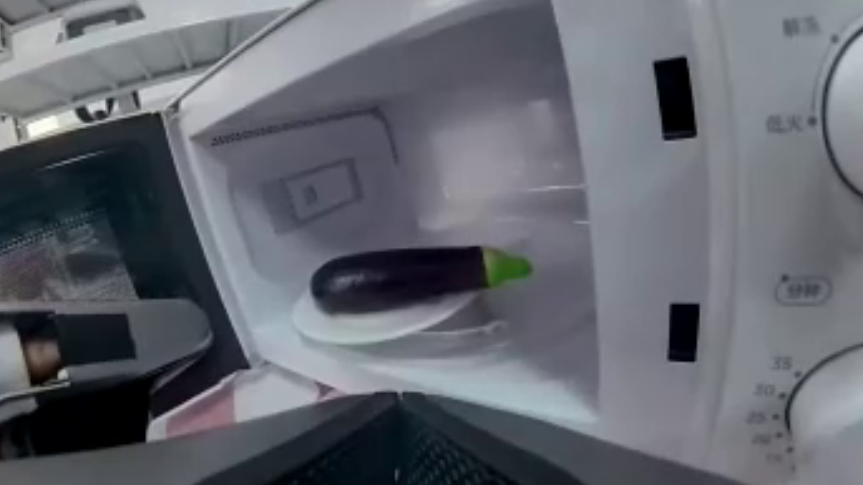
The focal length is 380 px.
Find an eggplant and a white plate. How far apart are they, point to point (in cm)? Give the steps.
Eggplant: pixel (371, 280), depth ≈ 26.1 cm
White plate: pixel (338, 330), depth ≈ 25.2 cm
Difference in the image plane ≈ 4.0 cm
Depth difference = 26.1 - 25.2 = 0.9 cm
Total distance = sqrt(difference in the image plane^2 + depth difference^2) = sqrt(4.0^2 + 0.9^2) = 4.1 cm
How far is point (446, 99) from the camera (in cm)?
42.9
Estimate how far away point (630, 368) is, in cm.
12.7
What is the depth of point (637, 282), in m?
0.12
